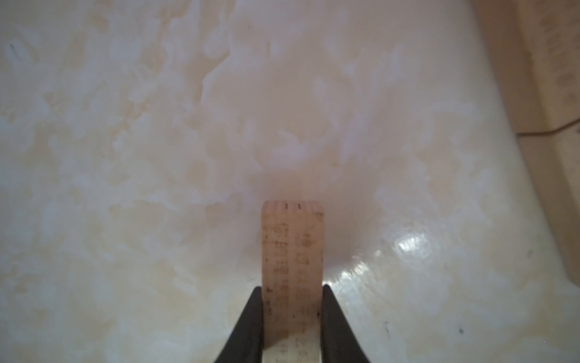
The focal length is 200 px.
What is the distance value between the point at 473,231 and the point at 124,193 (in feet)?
0.604

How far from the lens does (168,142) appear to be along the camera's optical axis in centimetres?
10.6

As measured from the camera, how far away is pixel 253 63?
3.80 inches

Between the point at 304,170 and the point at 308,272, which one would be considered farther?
the point at 304,170

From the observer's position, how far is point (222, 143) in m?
0.104

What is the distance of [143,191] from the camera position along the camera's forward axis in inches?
4.41

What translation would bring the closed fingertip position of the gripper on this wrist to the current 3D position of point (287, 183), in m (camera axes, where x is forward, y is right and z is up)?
(0.009, 0.000, 0.050)

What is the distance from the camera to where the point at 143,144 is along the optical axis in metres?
0.108

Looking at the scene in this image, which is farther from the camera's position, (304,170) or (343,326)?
(304,170)

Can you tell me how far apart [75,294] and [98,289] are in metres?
0.017

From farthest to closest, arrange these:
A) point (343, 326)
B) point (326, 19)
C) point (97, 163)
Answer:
1. point (97, 163)
2. point (326, 19)
3. point (343, 326)

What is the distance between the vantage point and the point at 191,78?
0.328 feet

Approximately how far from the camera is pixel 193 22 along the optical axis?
0.096 metres

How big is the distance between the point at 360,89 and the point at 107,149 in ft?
0.440

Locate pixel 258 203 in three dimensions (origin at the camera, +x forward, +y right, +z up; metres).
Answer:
(0.107, -0.015, -0.011)

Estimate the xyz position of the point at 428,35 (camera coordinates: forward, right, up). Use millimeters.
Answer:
(88, 61, 59)

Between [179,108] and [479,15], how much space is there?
0.138 m

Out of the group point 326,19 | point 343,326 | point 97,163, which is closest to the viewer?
point 343,326

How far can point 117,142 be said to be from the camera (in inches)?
4.29

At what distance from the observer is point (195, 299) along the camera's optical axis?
12.0 centimetres

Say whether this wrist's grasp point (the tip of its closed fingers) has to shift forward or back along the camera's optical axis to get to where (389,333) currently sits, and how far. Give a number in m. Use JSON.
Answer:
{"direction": "forward", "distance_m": 0.018}

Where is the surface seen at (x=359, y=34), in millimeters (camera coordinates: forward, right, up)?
(90, 32, 61)

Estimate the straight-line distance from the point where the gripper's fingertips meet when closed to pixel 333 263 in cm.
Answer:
3.0

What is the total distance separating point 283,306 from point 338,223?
4.5 centimetres

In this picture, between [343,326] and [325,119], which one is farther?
[325,119]

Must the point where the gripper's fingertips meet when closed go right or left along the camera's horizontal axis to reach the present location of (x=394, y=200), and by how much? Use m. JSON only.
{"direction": "right", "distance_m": 0.052}

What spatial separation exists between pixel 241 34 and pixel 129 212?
0.107m
